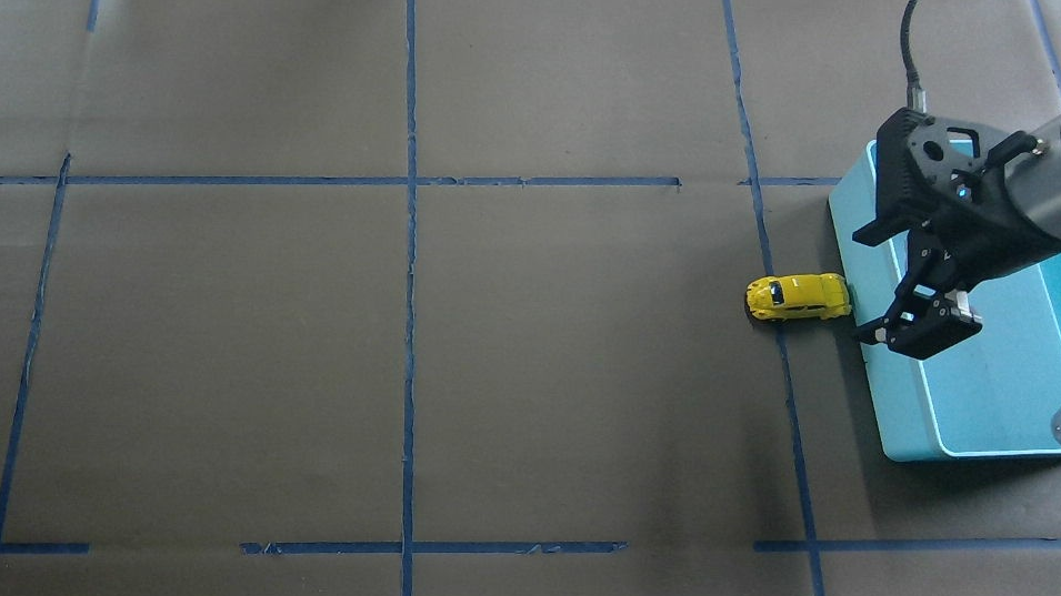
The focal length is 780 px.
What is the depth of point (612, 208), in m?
0.889
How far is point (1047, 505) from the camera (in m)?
0.781
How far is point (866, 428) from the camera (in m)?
0.798
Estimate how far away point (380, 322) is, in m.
0.835
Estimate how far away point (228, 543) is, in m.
0.758
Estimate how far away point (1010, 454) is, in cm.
79.0
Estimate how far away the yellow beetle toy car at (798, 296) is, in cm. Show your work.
True span ≈ 10.5 cm
Opposite edges: (747, 296), (849, 296)
Apparent span = 849 − 747 = 102 px
Distance from the camera = focal length × true span / apparent span = 780 × 10.5 / 102 = 80.3 cm
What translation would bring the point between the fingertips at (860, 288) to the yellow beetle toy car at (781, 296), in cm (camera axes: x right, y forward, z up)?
0.8, 16.2, -1.2
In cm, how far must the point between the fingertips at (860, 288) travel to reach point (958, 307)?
11.9
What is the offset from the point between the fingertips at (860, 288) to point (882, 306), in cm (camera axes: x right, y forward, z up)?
9.6, 13.3, -2.1
